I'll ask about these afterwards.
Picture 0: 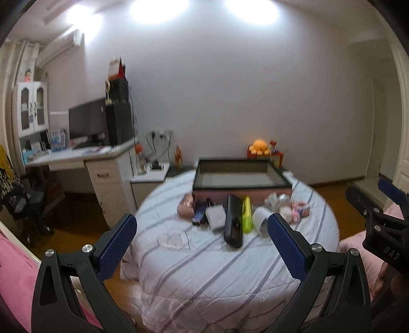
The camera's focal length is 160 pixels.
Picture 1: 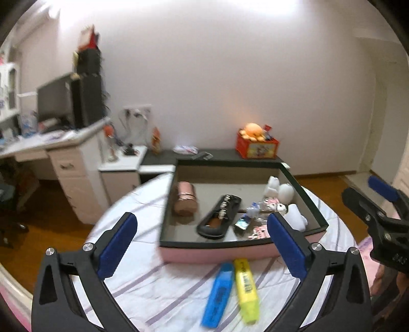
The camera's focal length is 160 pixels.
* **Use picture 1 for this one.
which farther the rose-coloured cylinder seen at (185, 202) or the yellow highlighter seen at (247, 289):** the rose-coloured cylinder
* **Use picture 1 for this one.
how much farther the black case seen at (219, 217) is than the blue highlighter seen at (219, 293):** 7.2 centimetres
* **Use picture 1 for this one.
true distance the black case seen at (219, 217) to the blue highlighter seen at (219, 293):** 11.2 centimetres
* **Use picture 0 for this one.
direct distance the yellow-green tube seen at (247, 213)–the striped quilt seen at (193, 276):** 18.5 centimetres
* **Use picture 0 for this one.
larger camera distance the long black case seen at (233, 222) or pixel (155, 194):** pixel (155, 194)
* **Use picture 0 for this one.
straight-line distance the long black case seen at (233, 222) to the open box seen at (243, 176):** 28.9 centimetres
